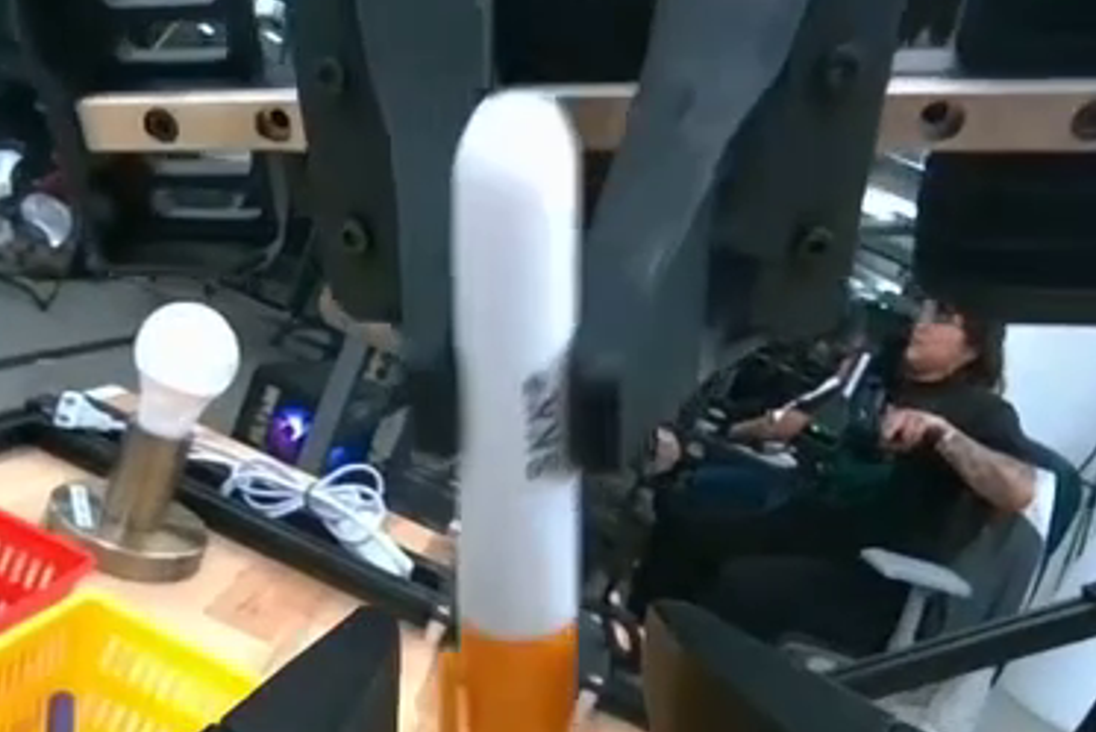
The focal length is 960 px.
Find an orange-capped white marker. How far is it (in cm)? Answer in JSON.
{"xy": [518, 151], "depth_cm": 8.0}
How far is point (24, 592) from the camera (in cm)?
43.3
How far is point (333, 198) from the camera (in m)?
0.144
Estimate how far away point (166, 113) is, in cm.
16.0
